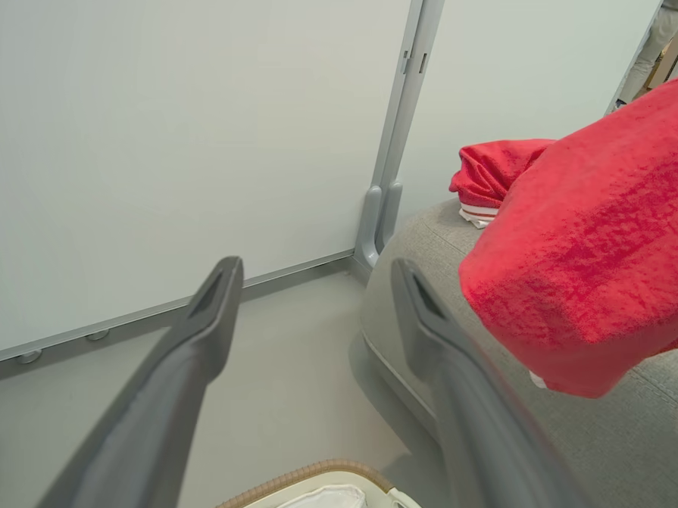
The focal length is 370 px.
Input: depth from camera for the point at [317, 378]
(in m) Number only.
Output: 0.664
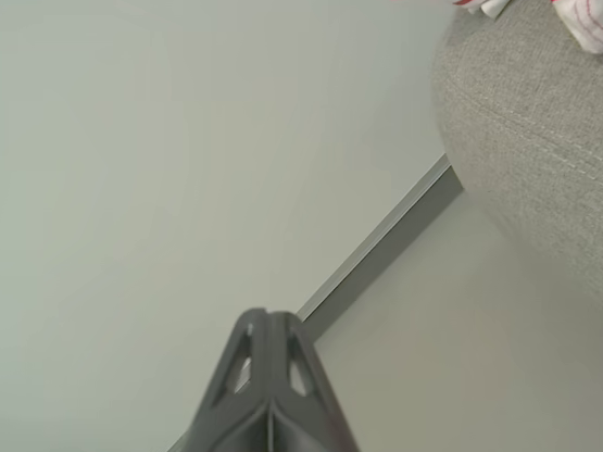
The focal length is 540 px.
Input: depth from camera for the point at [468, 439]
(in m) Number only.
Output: 0.570
